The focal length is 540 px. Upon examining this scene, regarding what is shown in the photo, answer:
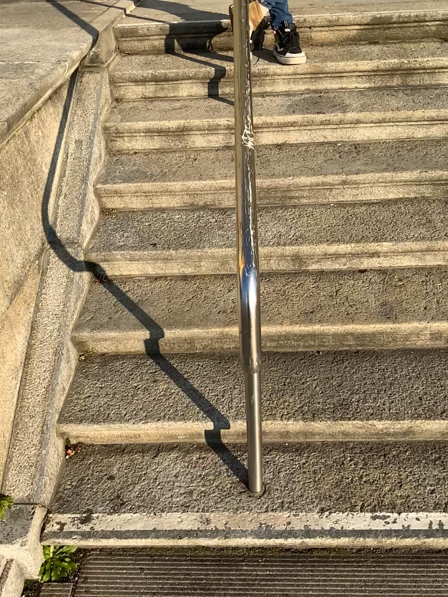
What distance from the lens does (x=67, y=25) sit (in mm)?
2471

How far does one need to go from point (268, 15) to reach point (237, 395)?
1.74m

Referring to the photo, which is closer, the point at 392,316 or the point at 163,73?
the point at 392,316

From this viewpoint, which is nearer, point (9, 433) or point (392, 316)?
point (9, 433)

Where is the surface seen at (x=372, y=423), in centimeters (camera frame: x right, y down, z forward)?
(47, 39, 171)

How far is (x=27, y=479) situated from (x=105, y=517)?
27 centimetres

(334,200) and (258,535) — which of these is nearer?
(258,535)

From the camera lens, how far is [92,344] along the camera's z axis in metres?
1.90

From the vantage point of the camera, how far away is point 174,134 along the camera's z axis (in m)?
2.40

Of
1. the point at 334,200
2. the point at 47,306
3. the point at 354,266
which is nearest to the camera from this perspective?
the point at 47,306

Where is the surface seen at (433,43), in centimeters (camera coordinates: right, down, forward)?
(102, -124, 262)

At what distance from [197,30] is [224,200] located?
1.11 m

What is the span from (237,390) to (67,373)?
1.92ft

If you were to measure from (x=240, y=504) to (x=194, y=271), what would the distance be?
88cm

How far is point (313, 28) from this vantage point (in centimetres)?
282

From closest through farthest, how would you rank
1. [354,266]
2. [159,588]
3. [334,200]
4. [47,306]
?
1. [159,588]
2. [47,306]
3. [354,266]
4. [334,200]

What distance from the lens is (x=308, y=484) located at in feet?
5.38

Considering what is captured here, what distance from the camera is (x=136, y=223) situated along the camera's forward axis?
2.16 metres

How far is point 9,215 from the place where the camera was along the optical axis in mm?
1662

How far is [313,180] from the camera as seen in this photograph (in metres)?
2.20

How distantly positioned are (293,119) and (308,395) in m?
1.28

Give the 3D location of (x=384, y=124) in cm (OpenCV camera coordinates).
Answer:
(70, -76, 236)

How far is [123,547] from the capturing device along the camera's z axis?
5.35 feet
